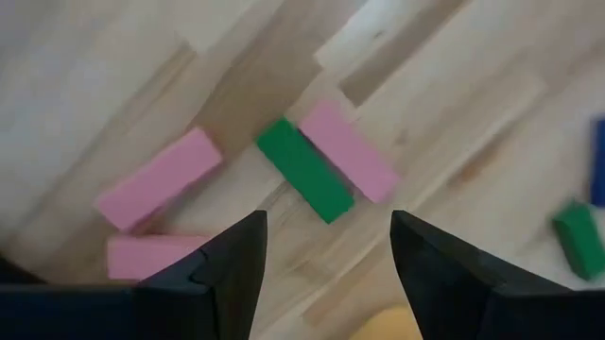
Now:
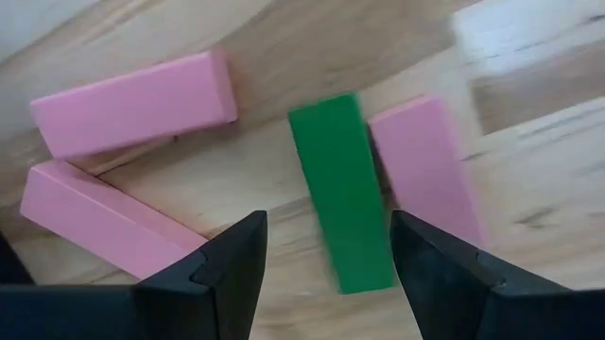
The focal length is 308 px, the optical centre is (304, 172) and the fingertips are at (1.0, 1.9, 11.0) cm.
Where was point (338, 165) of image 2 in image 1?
[294, 156]
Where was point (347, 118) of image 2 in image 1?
[287, 131]
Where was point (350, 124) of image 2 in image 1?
[290, 133]
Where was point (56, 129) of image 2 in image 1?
[117, 211]
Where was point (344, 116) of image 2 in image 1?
[285, 130]
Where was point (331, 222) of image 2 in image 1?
[303, 187]
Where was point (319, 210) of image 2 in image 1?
[295, 185]
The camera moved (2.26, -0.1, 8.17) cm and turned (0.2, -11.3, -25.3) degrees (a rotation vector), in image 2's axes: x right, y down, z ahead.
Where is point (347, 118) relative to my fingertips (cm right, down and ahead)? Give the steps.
Match in image 1: (287, 131)
Lens distortion: small
With the camera's turn undone = (287, 131) rotated by (-0.2, 11.3, 25.3) degrees = (365, 141)
Disparity in y = 141 - 118 = 23 px
Pixels from centre = 141 - 172 = -31 px
Depth = (focal length * move down - pixels from centre * move ahead) / disparity = (308 * (-0.1) - (-31) * 8.17) / 23 = (-30.8 - (-253.27)) / 23 = 222.47 / 23 = 9.7 cm
Right of the camera = (x - centre x) * depth / focal length = (347 - 304) * 9.7 / 308 = 1.4 cm
Down from the camera = (y - centre y) * depth / focal length = (118 - 172) * 9.7 / 308 = -1.7 cm
From the fingertips = (right, down, depth) - fingertips = (1.4, -1.7, 9.7) - (1.0, 1.9, 11.0) = (0.4, -3.6, -1.3) cm
Between the fingers? no
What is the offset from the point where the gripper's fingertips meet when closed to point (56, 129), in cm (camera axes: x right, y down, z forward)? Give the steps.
Match in image 1: (117, 211)
Lens distortion: small
With the camera's turn undone = (117, 211) rotated by (-0.2, 11.3, 25.3) degrees = (191, 145)
Disparity in x = 191 - 56 = 135 px
Pixels from centre = 191 - 304 = -113 px
Depth = (focal length * move right - pixels from centre * move ahead) / disparity = (308 * 2.26 - (-113) * 8.17) / 135 = (696.08 - (-923.21)) / 135 = 1619.29 / 135 = 12.0 cm
Right of the camera = (x - centre x) * depth / focal length = (56 - 304) * 12.0 / 308 = -9.7 cm
Down from the camera = (y - centre y) * depth / focal length = (129 - 172) * 12.0 / 308 = -1.7 cm
From the fingertips = (right, down, depth) - fingertips = (-9.7, -1.7, 12.0) - (1.0, 1.9, 11.0) = (-10.7, -3.6, 1.0) cm
Between the fingers? no
